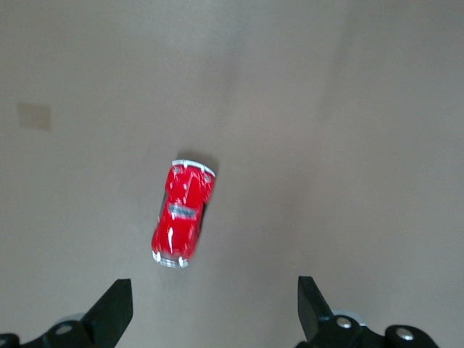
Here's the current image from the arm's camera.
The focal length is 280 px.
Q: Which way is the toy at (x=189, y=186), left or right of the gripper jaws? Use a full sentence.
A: The lateral correction needed for the toy at (x=189, y=186) is to the left.
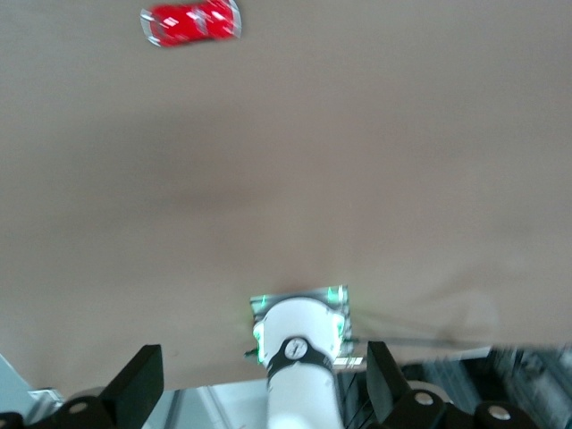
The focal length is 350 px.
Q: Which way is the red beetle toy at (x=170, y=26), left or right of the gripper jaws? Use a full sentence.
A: The lateral correction needed for the red beetle toy at (x=170, y=26) is to the left.
